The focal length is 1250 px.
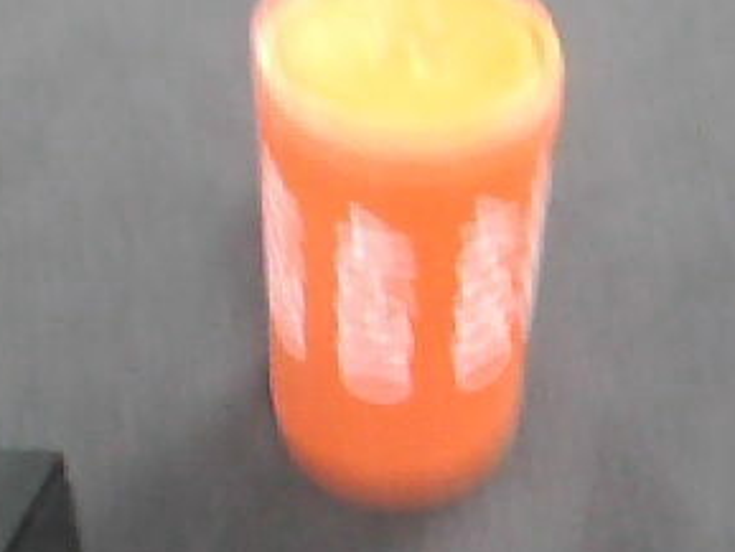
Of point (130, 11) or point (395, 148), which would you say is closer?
point (395, 148)

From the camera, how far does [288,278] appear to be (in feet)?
0.583

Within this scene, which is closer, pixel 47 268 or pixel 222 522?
pixel 222 522

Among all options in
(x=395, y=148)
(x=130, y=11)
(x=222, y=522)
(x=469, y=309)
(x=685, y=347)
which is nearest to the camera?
(x=395, y=148)

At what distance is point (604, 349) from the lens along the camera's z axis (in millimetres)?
231

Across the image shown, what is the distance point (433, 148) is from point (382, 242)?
0.017 meters

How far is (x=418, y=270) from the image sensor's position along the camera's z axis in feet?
0.535

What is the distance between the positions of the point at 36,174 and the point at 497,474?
0.367 ft

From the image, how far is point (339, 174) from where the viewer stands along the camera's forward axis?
153 mm

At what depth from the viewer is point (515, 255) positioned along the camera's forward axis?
173 mm

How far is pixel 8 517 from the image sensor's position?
0.342 feet

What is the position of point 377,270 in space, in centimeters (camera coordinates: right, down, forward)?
(0.1, -0.1, 16.4)

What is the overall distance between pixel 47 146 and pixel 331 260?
0.384 ft

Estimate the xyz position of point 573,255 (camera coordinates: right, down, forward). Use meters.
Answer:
(0.041, -0.004, 0.248)

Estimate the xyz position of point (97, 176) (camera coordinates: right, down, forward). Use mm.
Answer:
(-54, -20, 256)

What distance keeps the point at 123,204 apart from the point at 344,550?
0.088 meters

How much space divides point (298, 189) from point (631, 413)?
9.0 centimetres

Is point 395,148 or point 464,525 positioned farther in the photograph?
point 464,525

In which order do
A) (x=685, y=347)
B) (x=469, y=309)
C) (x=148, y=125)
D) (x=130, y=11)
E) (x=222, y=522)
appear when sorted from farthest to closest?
(x=130, y=11)
(x=148, y=125)
(x=685, y=347)
(x=222, y=522)
(x=469, y=309)

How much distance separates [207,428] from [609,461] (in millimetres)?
67

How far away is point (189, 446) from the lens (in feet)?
0.693

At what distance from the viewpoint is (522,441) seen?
8.49 inches

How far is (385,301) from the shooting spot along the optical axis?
0.552ft
